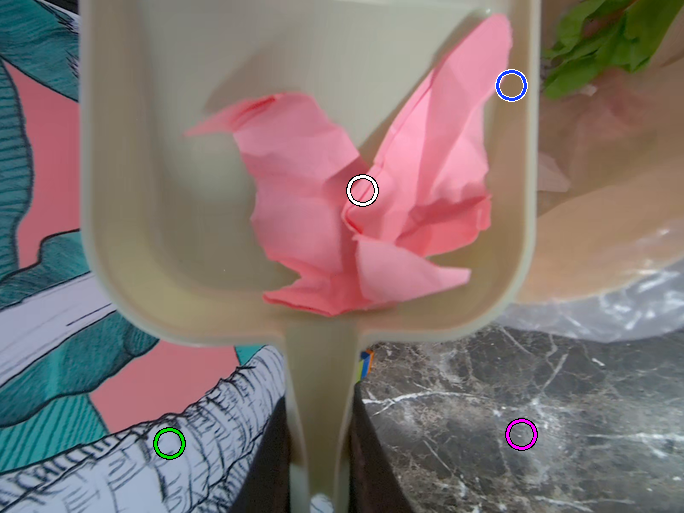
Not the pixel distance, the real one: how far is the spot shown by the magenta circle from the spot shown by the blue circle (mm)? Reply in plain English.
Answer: The estimated distance from the spot shown by the blue circle to the spot shown by the magenta circle is 379 mm.
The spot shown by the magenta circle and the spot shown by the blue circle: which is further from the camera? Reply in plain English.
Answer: Comparing the spot shown by the blue circle and the spot shown by the magenta circle, the more distant object is the spot shown by the magenta circle.
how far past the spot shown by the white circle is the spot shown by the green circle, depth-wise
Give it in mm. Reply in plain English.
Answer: From the camera, the spot shown by the green circle is more distant than the spot shown by the white circle by 194 mm.
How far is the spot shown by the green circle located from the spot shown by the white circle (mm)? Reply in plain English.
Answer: The real-world distance between the spot shown by the green circle and the spot shown by the white circle is approximately 334 mm.
